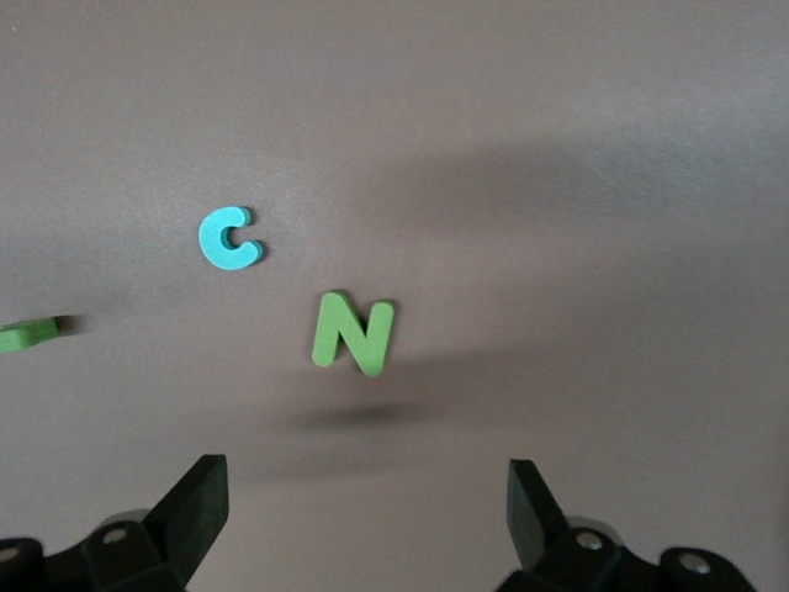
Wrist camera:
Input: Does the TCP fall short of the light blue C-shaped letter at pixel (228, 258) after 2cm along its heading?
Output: Yes
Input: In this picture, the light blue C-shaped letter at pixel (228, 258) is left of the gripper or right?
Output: left
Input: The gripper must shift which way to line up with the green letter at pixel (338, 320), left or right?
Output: left
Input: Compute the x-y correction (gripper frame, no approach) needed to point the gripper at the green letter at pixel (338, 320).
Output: Left 1.4cm; up 5.2cm
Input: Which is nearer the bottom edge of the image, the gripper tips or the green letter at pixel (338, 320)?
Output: The gripper tips
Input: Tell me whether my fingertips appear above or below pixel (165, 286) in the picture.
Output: Below
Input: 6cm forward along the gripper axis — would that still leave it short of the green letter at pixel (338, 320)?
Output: No
